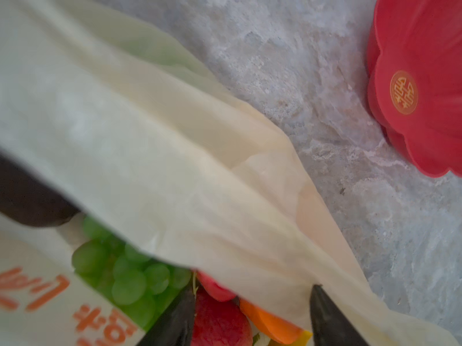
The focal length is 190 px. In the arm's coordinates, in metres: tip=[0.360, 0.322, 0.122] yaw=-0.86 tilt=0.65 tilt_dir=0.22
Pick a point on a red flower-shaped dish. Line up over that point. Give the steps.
Red flower-shaped dish: at (430, 53)
Spot straight below the gripper: (214, 247)
Error right in the image ≈ 0.313 m
Error up in the image ≈ 0.257 m
Image right, in the arm's axes = (cos(yaw), sin(yaw)) = (cos(-0.86), sin(-0.86)) = (0.652, -0.758)
Image up, in the arm's axes = (-sin(yaw), cos(yaw)) = (0.758, 0.652)
Move = error right × image right + error up × image up = 0.313 × (0.652, -0.758) + 0.257 × (0.758, 0.652) = (0.399, -0.070) m
Goal = tip + move = (0.360, 0.322) + (0.399, -0.070) = (0.759, 0.252) m
Length of the move = √(0.399² + (-0.070)²) = 0.405 m
Lined up to begin with (within 0.02 m)? 0.405 ≥ 0.02, so no
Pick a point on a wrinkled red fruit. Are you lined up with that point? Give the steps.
Wrinkled red fruit: at (221, 325)
Spot straight below the gripper: (214, 247)
Error right in the image ≈ 0.000 m
Error up in the image ≈ -0.049 m
Image right, in the arm's axes = (cos(yaw), sin(yaw)) = (cos(-0.86), sin(-0.86)) = (0.652, -0.758)
Image up, in the arm's axes = (-sin(yaw), cos(yaw)) = (0.758, 0.652)
Move = error right × image right + error up × image up = 0.000 × (0.652, -0.758) + (-0.049) × (0.758, 0.652) = (-0.037, -0.032) m
Goal = tip + move = (0.360, 0.322) + (-0.037, -0.032) = (0.323, 0.290) m
Length of the move = √((-0.037)² + (-0.032)²) = 0.049 m
Lined up (within 0.02 m)? 0.049 ≥ 0.02, so no
